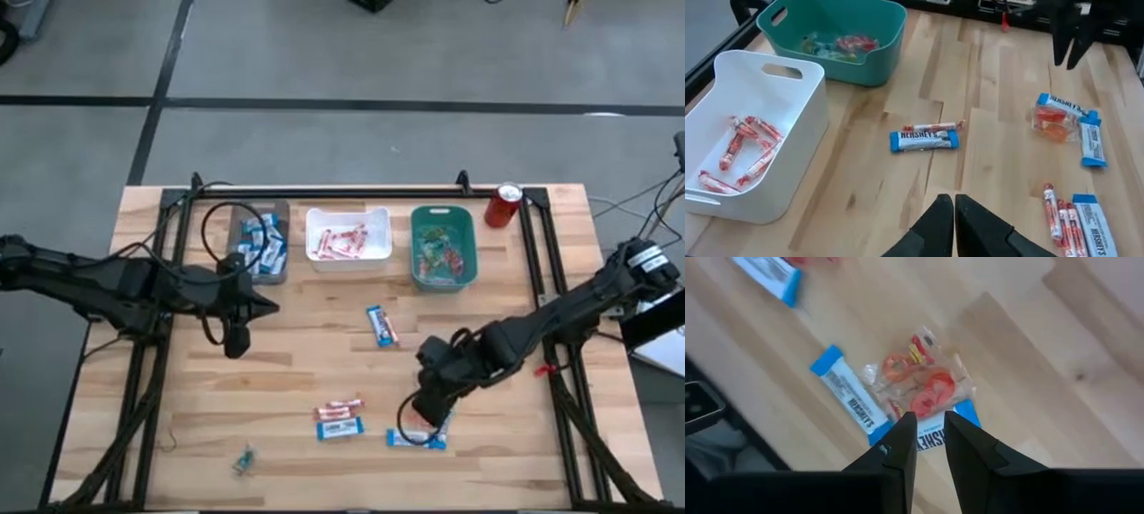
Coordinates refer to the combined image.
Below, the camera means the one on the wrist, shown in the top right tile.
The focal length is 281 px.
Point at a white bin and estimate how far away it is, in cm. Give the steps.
Location: (701, 129)
Opposite edges: (703, 213), (777, 57)
Size in pixels = √((777 − 703)² + (213 − 57)²) = 173 px
Actual size ≈ 20.2 cm
Depth = focal length × actual size / size in pixels = 281 × 20.2 / 173 = 32.8 cm
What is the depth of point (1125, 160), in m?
0.41
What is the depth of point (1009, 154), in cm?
39.5
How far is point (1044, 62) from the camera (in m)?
0.54
